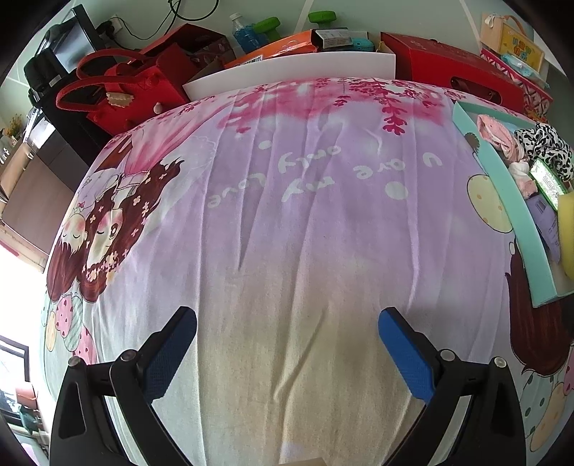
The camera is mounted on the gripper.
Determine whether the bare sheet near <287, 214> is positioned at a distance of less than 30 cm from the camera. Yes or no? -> Yes
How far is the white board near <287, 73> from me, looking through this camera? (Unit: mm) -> Its depth is about 299 mm.
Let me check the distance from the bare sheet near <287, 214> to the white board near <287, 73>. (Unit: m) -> About 0.312 m, straight-line.
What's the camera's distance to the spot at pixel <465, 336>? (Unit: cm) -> 9.4 cm.
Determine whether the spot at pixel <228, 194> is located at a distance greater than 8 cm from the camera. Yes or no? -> Yes
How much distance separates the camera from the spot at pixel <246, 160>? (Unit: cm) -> It's 20.2 cm away.
